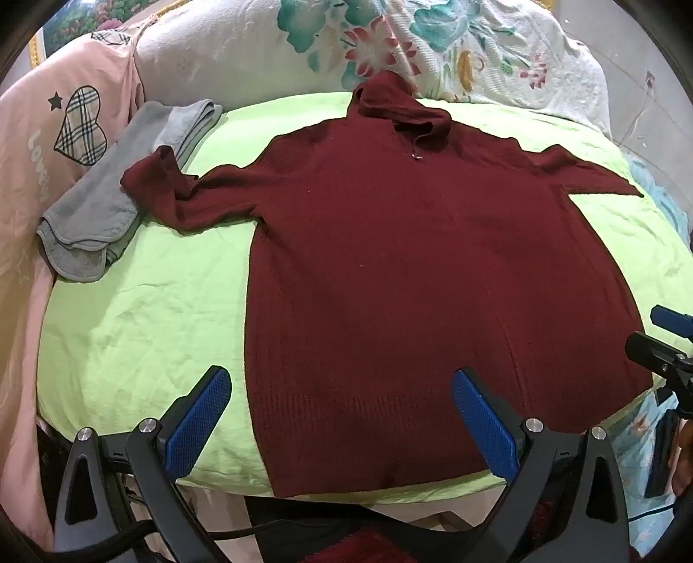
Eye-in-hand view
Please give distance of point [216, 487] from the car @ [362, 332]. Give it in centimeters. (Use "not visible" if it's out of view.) not visible
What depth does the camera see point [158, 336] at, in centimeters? 23.7 cm
